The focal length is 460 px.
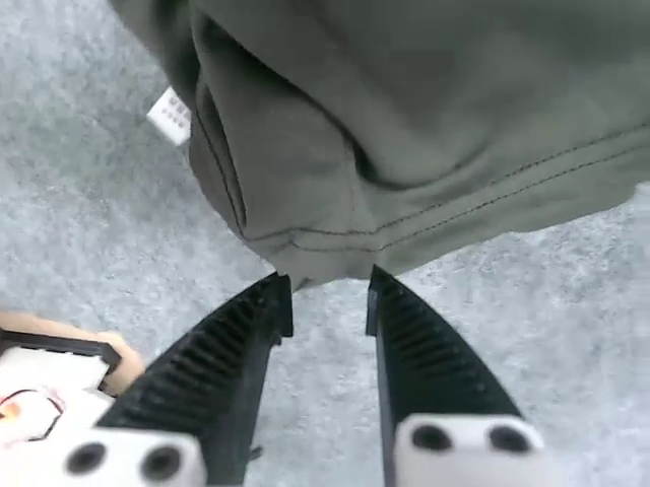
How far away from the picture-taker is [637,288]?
7.81 inches

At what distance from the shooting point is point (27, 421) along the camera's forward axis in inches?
9.70

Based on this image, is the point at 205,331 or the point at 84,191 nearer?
the point at 205,331

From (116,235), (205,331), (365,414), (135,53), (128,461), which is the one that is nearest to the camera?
(128,461)

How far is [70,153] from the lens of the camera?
18.3 centimetres

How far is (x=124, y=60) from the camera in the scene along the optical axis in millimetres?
165

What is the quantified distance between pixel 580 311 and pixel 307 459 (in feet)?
0.574

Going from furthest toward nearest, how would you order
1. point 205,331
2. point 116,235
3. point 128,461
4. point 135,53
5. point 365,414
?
point 365,414
point 116,235
point 135,53
point 205,331
point 128,461

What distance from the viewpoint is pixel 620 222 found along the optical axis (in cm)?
18.3

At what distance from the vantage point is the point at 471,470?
2.81 inches

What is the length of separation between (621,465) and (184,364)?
0.280 m

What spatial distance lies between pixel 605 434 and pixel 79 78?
30.4 cm

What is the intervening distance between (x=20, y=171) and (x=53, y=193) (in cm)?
1.4

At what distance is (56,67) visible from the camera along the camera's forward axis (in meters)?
0.167

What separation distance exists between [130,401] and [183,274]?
126 millimetres

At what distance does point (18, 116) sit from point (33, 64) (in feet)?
0.073

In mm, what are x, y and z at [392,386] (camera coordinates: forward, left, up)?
(93, -15, -30)

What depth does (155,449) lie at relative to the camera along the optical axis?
0.075m

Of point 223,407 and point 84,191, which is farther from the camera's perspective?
point 84,191

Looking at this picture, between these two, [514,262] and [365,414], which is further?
[365,414]

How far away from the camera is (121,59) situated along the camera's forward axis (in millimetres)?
164

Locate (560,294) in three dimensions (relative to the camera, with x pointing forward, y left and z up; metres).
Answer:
(0.203, -0.105, -0.025)

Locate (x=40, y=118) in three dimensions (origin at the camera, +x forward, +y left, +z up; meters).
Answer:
(0.176, 0.106, 0.045)
